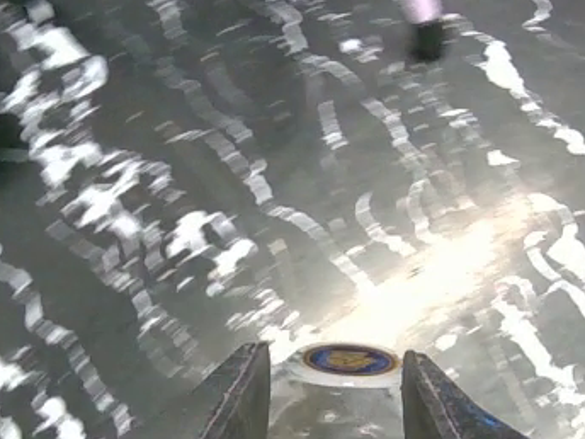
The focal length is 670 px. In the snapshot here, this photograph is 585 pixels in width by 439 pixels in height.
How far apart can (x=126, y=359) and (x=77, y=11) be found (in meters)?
0.20

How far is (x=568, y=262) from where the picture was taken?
0.34 metres

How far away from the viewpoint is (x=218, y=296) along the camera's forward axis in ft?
1.15

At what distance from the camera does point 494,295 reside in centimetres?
33.5

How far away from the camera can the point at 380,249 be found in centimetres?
34.8

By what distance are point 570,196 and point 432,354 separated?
11.2cm

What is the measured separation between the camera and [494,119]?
0.36 meters

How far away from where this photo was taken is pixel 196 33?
395 mm

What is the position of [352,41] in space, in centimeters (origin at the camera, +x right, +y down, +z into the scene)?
(3.4, -9.9, 38.3)

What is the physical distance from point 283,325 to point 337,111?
0.397 feet

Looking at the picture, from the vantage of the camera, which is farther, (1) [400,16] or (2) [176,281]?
(1) [400,16]

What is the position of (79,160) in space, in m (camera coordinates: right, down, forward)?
(-0.117, -0.031, 0.380)

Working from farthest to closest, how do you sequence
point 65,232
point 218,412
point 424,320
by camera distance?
point 65,232 > point 424,320 > point 218,412

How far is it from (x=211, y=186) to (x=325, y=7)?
0.400ft

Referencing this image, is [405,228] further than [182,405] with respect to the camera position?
Yes

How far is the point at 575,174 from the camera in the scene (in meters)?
0.35

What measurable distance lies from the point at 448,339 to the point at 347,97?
5.62 inches

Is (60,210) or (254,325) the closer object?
(254,325)

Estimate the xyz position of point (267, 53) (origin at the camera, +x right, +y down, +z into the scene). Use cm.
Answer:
(-1.3, -9.2, 38.6)

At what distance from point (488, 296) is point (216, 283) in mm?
142

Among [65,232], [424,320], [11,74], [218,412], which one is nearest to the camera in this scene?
[218,412]

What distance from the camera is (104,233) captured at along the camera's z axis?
0.37m

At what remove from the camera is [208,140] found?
0.38 metres
